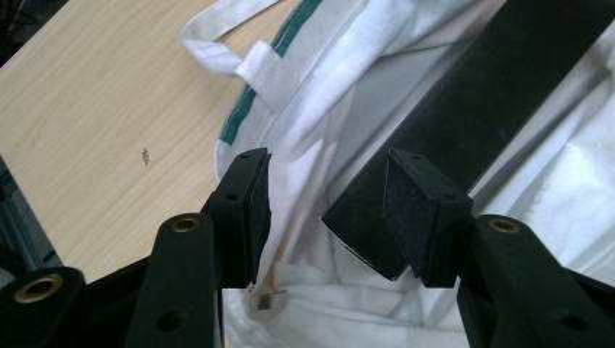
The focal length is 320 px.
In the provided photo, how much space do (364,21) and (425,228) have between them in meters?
0.150

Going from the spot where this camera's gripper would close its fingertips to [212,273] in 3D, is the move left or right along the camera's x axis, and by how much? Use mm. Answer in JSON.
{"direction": "left", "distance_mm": 23}

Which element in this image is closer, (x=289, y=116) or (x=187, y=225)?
(x=187, y=225)

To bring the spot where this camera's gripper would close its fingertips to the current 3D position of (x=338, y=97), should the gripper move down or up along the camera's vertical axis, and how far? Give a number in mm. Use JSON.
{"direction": "up", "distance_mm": 41}

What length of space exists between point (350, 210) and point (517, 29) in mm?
131

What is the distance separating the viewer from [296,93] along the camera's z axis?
187mm

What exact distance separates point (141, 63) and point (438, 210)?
310 mm

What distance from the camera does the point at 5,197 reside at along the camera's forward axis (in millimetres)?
1116

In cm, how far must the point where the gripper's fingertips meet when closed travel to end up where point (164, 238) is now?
5.6

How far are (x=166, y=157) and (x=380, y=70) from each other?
187 mm

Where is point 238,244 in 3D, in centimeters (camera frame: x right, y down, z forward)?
(-1.8, 1.8, 8.1)

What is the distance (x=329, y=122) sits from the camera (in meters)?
0.205

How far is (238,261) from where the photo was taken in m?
0.083

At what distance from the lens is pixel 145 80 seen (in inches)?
11.37

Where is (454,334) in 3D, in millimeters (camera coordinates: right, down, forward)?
(77, 83, 163)

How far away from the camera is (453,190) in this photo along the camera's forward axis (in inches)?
3.18

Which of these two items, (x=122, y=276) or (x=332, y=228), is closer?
(x=122, y=276)

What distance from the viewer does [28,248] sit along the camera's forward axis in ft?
3.421

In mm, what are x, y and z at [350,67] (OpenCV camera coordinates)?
(26, -64, 188)

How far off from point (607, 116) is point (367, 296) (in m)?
0.170

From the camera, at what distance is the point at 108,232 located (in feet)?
0.851

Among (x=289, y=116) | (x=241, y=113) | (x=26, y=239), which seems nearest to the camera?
(x=241, y=113)

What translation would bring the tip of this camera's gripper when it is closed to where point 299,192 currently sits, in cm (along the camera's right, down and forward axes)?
(-0.9, 1.5, 7.7)

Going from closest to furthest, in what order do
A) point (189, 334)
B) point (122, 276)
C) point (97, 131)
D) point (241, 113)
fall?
1. point (189, 334)
2. point (122, 276)
3. point (241, 113)
4. point (97, 131)

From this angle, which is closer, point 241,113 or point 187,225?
point 187,225

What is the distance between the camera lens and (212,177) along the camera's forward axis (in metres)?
0.250

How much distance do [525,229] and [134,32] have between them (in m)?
0.356
